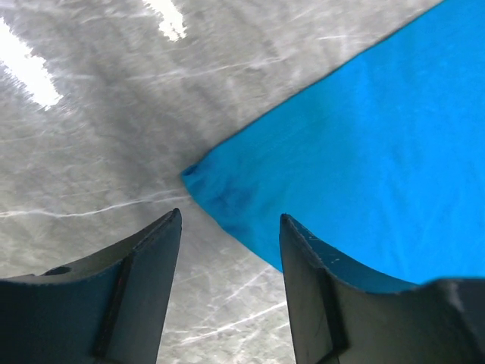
Measured against the claw, the cloth located at (371, 155) lies right.
From the lens, the cloth located at (371, 155) is about twenty-one centimetres away.
